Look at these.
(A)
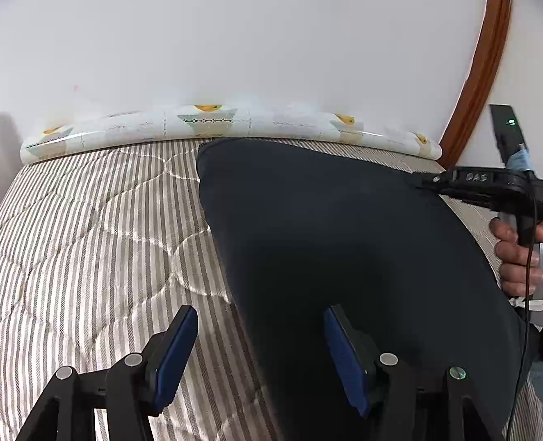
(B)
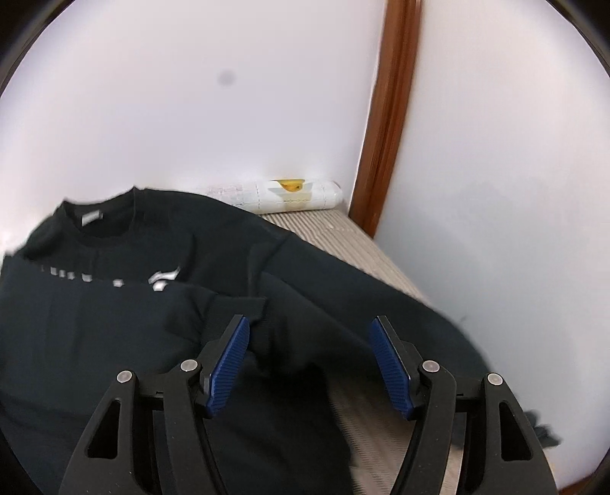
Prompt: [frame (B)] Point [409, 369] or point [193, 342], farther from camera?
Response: point [193, 342]

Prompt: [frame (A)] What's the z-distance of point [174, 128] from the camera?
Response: 31.7cm

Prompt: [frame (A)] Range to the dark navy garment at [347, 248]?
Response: 14.4cm

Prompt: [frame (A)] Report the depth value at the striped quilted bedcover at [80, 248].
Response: 18.4cm

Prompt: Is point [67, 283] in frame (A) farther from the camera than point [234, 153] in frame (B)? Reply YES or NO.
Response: NO

